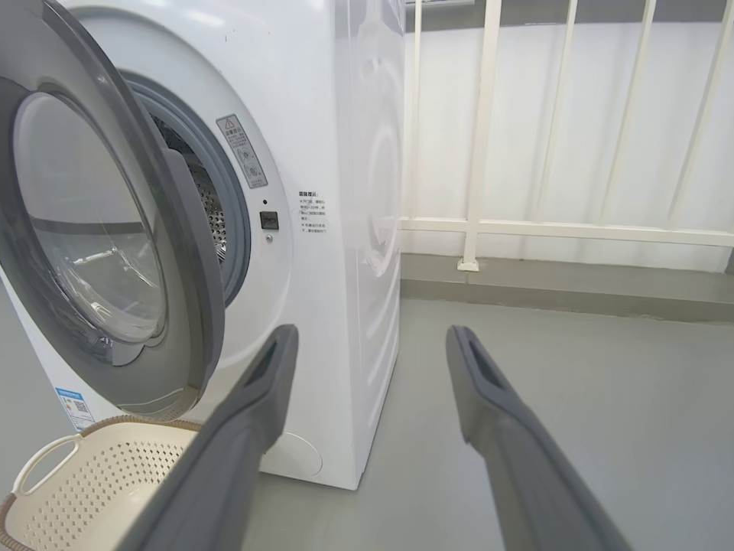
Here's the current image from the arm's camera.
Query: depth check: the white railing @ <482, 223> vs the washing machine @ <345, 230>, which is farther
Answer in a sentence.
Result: Checking the white railing @ <482, 223> against the washing machine @ <345, 230>, the farther from the camera turns out to be the white railing.
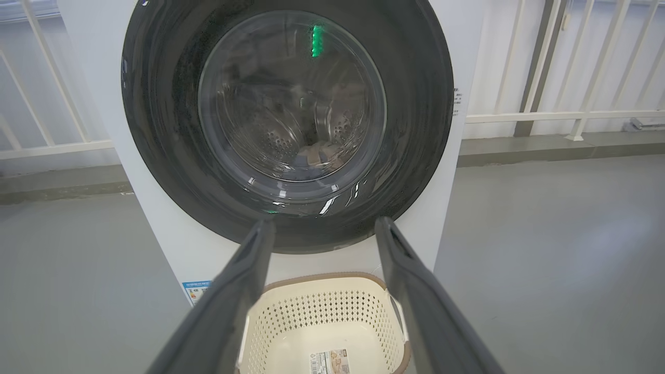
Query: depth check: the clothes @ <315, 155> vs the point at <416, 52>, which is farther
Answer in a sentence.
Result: Checking the clothes @ <315, 155> against the point at <416, 52>, the farther from the camera turns out to be the clothes @ <315, 155>.
